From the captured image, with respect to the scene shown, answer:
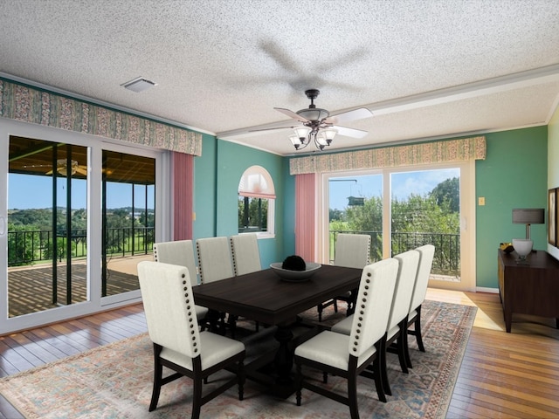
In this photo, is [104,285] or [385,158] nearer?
[104,285]

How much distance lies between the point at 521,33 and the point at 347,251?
262 centimetres

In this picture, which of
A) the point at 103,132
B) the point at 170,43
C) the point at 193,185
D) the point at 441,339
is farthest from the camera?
the point at 193,185

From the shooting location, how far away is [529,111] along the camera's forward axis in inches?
155

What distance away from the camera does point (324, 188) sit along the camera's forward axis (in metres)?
6.60

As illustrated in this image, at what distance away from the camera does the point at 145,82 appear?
3166 millimetres

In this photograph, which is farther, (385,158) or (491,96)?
(385,158)

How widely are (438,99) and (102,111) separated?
3780mm

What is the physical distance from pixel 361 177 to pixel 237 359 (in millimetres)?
4823

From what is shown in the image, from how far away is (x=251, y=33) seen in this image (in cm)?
231

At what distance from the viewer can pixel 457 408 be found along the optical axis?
1999mm

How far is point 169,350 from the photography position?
1.94m

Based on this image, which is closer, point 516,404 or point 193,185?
point 516,404

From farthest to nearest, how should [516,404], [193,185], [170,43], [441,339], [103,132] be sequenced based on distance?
[193,185] → [103,132] → [441,339] → [170,43] → [516,404]

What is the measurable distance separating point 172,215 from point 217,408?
3.10 meters

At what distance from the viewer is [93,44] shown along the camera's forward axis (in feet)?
8.09

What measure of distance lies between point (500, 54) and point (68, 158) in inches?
175

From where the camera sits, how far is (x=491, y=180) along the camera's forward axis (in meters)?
4.87

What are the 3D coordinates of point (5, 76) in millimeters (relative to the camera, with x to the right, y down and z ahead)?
(-2580, -1255, 3002)

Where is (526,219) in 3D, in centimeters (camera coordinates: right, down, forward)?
(288, 12, 372)

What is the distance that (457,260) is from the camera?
17.0ft

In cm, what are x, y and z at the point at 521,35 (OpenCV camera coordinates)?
(175, -126, 230)

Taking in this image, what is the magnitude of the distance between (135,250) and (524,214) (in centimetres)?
501
